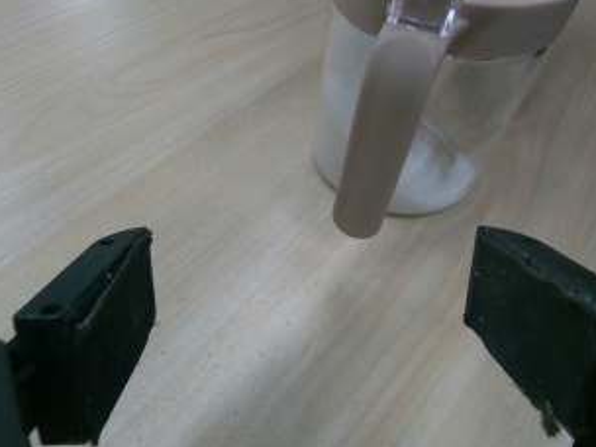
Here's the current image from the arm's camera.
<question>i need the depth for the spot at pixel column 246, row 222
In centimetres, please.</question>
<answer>18.2 centimetres</answer>
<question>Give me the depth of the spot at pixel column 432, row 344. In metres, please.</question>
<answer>0.154 metres</answer>
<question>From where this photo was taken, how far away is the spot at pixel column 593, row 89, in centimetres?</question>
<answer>27.1 centimetres</answer>
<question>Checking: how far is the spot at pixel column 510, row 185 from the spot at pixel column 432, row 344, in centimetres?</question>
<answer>9.9 centimetres</answer>
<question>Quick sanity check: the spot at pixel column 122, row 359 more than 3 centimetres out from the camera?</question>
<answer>Yes</answer>
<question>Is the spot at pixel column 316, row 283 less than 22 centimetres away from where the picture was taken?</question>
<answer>Yes</answer>
